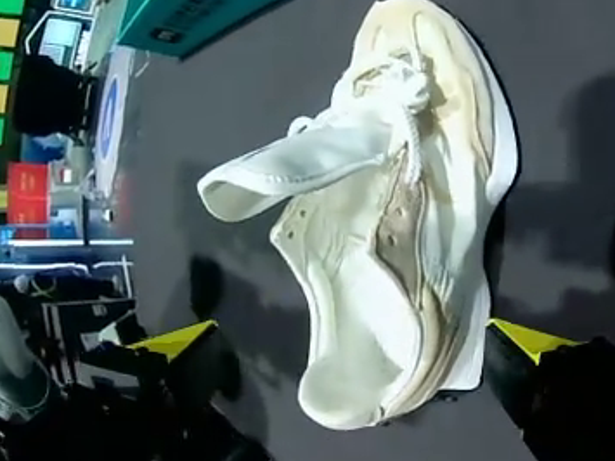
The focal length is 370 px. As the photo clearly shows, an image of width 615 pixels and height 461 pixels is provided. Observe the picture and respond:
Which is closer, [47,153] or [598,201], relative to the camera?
[598,201]

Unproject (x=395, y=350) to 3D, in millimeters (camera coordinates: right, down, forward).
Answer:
(47, 67, 192)

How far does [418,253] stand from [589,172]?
0.402ft

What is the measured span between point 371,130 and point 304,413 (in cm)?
34.1

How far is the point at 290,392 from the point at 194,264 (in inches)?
10.67

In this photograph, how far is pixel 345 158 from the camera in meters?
0.156

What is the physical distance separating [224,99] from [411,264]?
418 mm

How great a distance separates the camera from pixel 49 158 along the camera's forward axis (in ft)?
17.891

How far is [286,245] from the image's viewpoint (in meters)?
0.209

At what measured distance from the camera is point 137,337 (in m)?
1.958

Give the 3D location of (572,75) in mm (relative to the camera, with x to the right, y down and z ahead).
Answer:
(163, -94, 169)

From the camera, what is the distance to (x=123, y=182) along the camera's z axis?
3795 mm

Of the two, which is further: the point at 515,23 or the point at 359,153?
the point at 515,23

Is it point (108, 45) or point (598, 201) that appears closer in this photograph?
point (598, 201)

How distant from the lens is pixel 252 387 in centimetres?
47.1

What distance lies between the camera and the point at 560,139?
182mm

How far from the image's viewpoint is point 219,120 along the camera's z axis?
0.502m

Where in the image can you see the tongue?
[260, 188]
